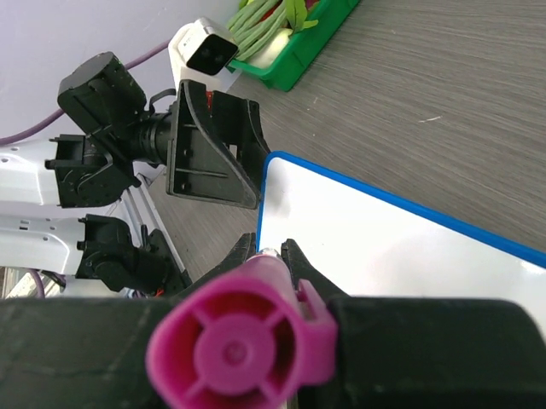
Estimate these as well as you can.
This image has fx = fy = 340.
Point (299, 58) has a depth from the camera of 53cm.
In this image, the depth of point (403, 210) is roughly 21cm.
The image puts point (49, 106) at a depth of 60cm.
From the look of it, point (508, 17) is 38cm from the camera.
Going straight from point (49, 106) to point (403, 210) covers 65cm.
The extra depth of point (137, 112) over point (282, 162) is 6cm.
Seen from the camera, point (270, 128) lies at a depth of 55cm.
